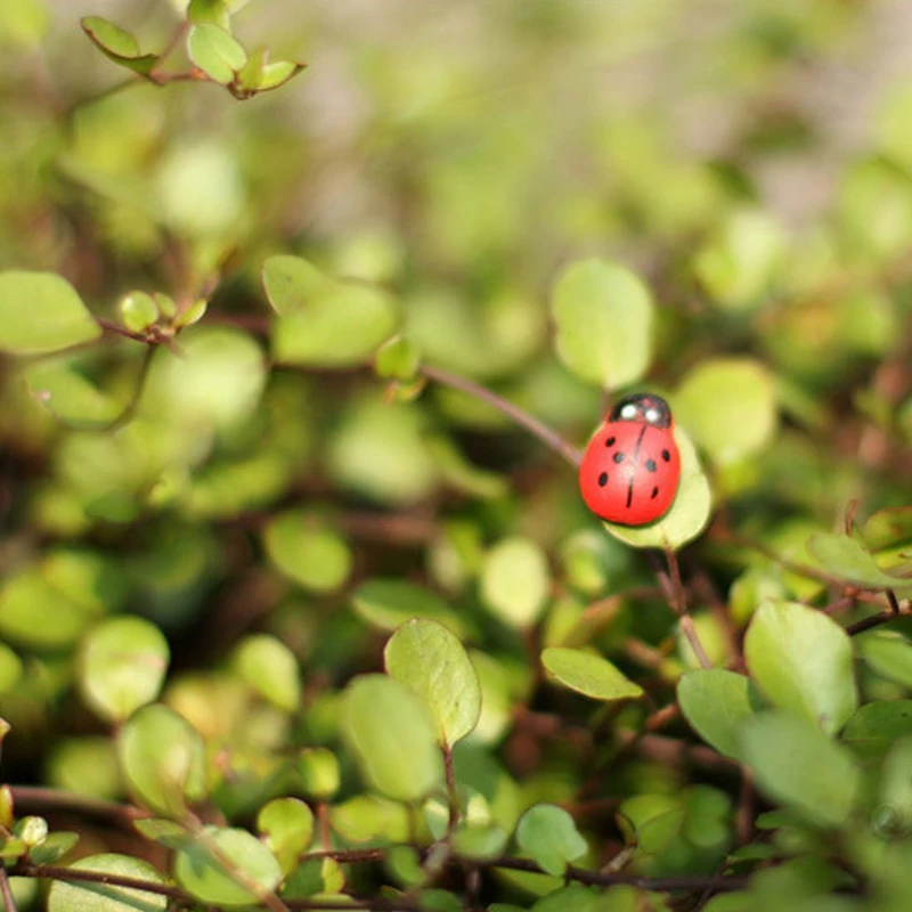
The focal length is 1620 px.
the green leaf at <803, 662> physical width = 0.9 centimetres
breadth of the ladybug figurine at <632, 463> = 0.9 centimetres
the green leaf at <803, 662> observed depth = 14.1 centimetres
